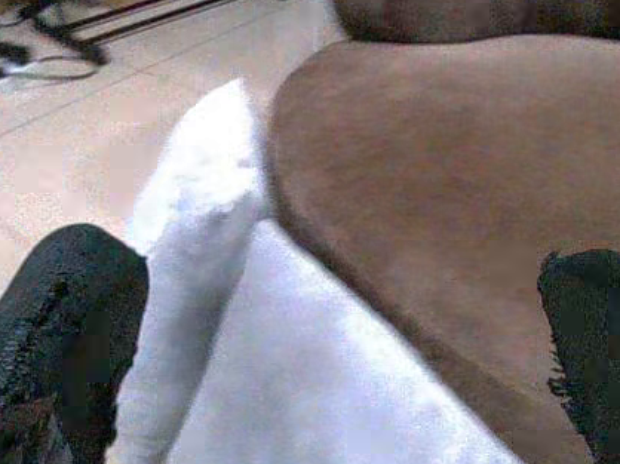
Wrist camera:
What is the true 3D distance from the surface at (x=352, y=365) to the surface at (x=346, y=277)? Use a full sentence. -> Between the surface at (x=352, y=365) and the surface at (x=346, y=277), the distance is 0.081 meters.
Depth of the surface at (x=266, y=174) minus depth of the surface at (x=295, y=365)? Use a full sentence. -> From the viewpoint, the surface at (x=266, y=174) is farther than the surface at (x=295, y=365) by approximately 0.150 meters.
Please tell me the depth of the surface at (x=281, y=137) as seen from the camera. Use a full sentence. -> The photo places the surface at (x=281, y=137) at a depth of 0.571 meters.
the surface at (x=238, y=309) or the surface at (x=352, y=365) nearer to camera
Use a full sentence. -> Between the surface at (x=238, y=309) and the surface at (x=352, y=365), the one that comes first in depth is the surface at (x=352, y=365).
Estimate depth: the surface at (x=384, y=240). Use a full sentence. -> Seen from the camera, the surface at (x=384, y=240) lies at a depth of 0.442 meters.
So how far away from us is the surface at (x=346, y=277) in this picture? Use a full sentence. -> The surface at (x=346, y=277) sits 0.464 meters from the camera.
